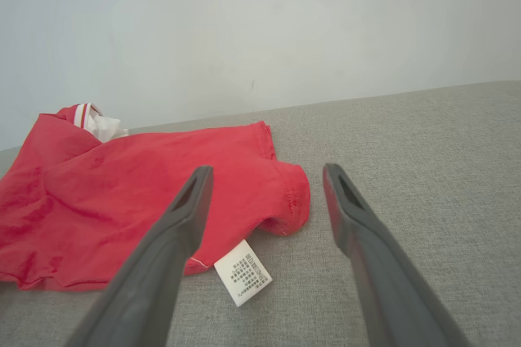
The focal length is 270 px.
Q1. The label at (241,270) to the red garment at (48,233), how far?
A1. 193 mm

